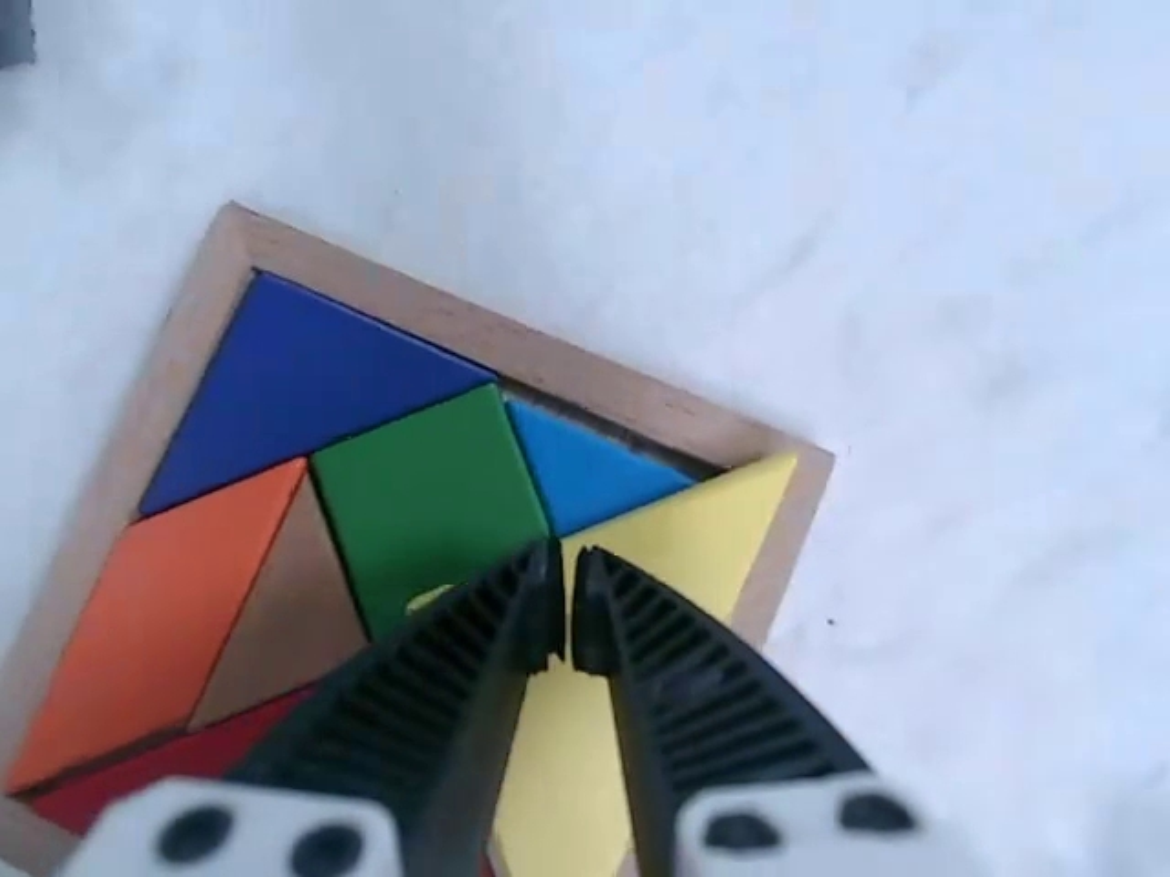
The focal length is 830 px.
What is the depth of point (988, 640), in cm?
16.0
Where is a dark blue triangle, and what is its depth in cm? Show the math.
Location: (295, 384)
Opposite edges: (252, 281), (317, 448)
Size in pixels = sqrt((317 - 252)**2 + (448 - 281)**2) = 179 px
Actual size ~ 3.5 cm
Depth = focal length * actual size / size in pixels = 830 * 3.5 / 179 = 16.2 cm
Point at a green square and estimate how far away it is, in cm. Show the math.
Location: (430, 496)
Opposite edges: (339, 547), (530, 473)
Size in pixels = sqrt((530 - 339)**2 + (547 - 473)**2) = 205 px
Actual size ~ 3.8 cm
Depth = focal length * actual size / size in pixels = 830 * 3.8 / 205 = 15.4 cm
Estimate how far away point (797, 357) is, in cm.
17.0
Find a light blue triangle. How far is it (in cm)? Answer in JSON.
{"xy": [585, 472], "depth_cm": 15.6}
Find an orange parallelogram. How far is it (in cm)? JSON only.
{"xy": [156, 623], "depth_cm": 15.3}
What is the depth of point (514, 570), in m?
0.122
